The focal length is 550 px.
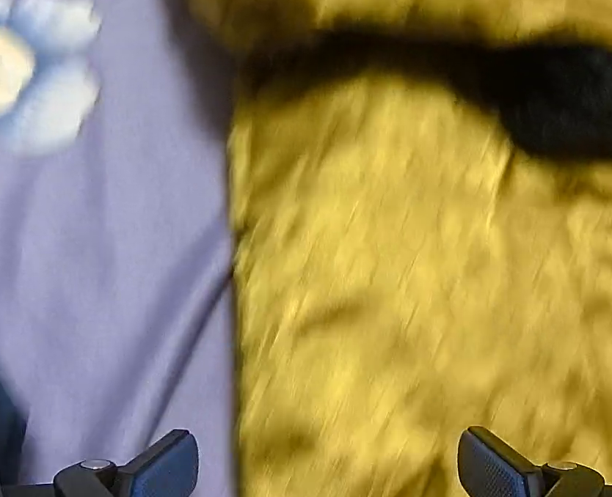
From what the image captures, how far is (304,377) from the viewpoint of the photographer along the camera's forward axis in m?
0.17

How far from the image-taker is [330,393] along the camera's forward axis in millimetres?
165

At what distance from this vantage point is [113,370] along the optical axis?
185 mm

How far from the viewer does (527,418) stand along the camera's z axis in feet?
0.59

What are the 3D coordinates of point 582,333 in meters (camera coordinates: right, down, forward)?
(0.110, 0.032, 0.198)

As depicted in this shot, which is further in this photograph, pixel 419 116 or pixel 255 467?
pixel 419 116

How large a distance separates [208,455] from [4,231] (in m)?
0.12

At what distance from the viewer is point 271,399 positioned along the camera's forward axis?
0.17 meters

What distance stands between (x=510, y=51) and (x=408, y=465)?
17.5cm

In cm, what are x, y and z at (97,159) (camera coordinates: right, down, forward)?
(-8.9, -4.0, 22.3)

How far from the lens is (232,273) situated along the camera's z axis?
0.682ft

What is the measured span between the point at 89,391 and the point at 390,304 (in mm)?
110

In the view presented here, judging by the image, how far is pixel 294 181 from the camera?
0.19 metres

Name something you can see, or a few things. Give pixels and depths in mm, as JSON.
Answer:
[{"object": "gold satin jacket", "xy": [492, 278], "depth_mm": 195}, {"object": "purple flowered bedsheet", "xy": [75, 220], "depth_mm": 209}]

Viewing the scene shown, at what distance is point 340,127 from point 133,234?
0.294 ft

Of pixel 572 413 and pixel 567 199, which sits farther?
pixel 567 199

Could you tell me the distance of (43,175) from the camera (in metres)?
0.22
